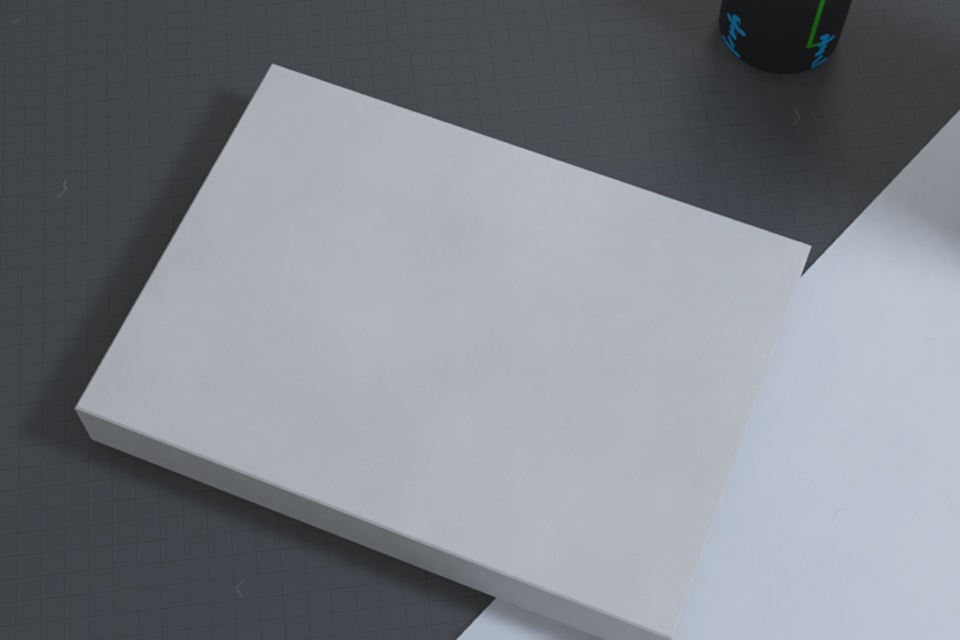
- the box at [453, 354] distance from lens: 23 inches
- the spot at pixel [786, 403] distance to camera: 24 inches
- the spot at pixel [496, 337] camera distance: 23 inches
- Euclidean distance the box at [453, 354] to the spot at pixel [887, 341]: 7 inches
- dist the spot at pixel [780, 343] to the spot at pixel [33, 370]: 11 inches
